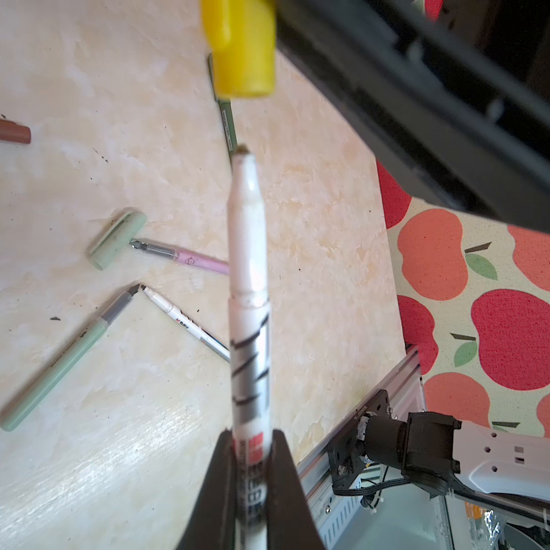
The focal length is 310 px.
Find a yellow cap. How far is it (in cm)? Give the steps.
Position in the image: (239, 21)
Endpoints: (211, 49), (274, 49)
Span in pixels = 274 - 211 = 63 px
Physical span ≈ 1.0 cm
Depth = focal length · physical span / span in pixels = 310 · 1.0 / 63 = 4.9 cm
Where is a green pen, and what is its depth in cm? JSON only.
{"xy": [28, 399], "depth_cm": 20.2}
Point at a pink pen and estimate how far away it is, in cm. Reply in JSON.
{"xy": [184, 256], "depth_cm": 29.6}
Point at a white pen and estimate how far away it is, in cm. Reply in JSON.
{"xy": [248, 241], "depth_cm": 6.9}
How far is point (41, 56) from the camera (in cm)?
23.3
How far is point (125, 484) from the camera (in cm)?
24.2
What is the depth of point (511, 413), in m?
0.617
